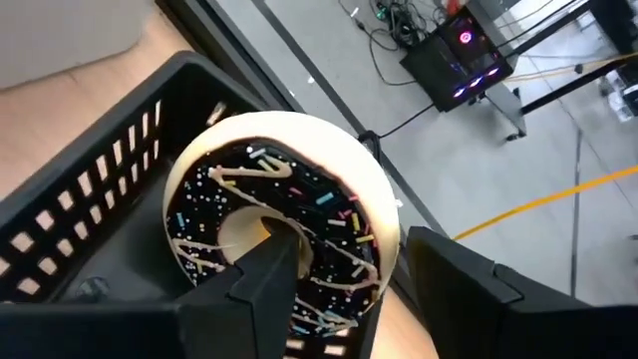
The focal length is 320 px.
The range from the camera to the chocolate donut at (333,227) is 0.096 meters.
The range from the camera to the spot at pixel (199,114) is 0.136 meters.
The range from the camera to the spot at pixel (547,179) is 2.906 meters.
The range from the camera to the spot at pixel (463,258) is 0.077 meters.
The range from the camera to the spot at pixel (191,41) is 0.184 meters.
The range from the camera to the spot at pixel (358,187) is 0.093 meters.
